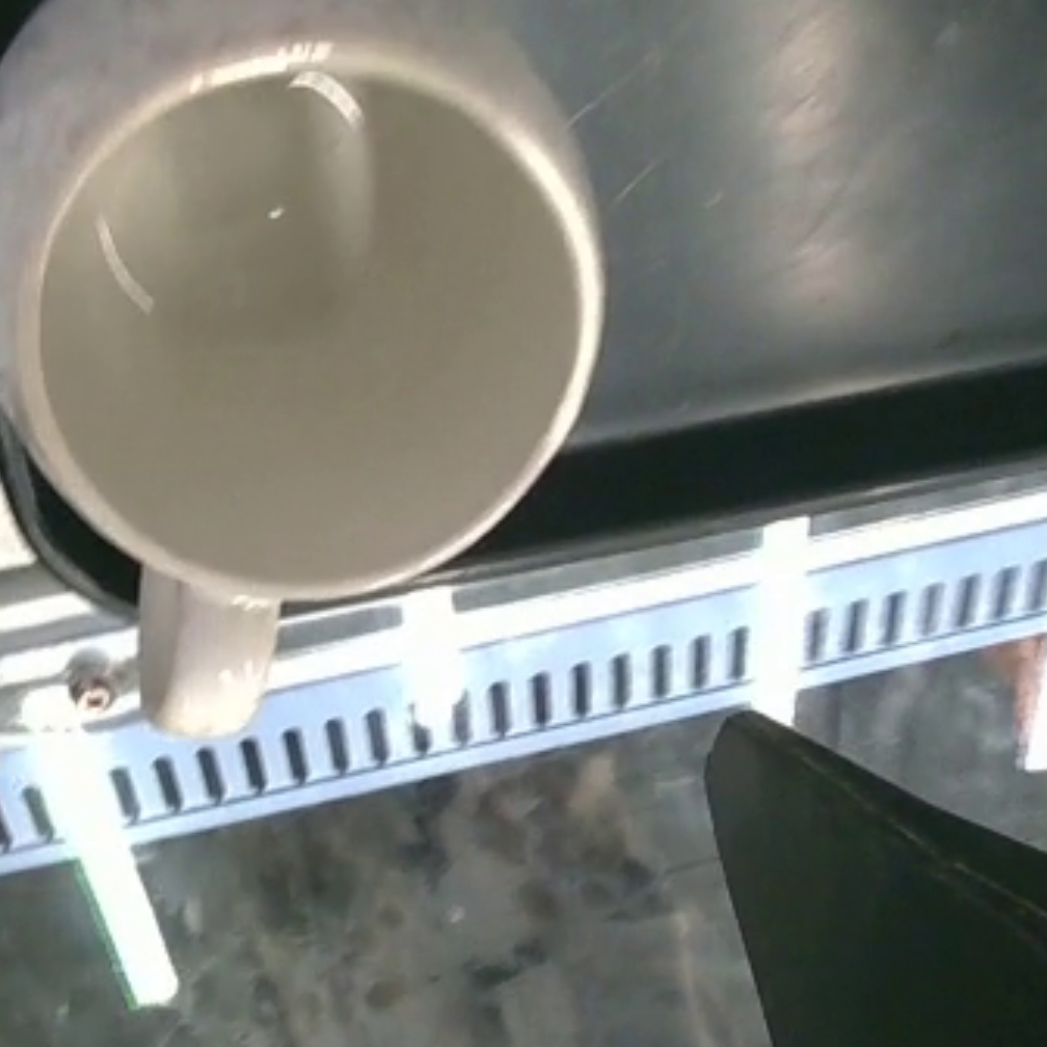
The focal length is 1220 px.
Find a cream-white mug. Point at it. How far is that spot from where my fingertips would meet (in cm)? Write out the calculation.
Where the fingertips would meet: pixel (342, 739), depth ~ 14.9 cm
Cream-white mug: pixel (285, 241), depth ~ 22.9 cm
Ahead = object depth - fingertip depth = 22.9 - 14.9 = 8.0 cm
Right of the fingertips ~ -1.3 cm
Down from the fingertips ~ -8.4 cm
Distance = sqrt(ahead**2 + right**2 + down**2) = sqrt(8.0**2 + (-1.3)**2 + (-8.4)**2) = 11.7 cm
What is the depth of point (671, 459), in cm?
27.4
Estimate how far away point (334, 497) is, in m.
0.190
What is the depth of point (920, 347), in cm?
28.0
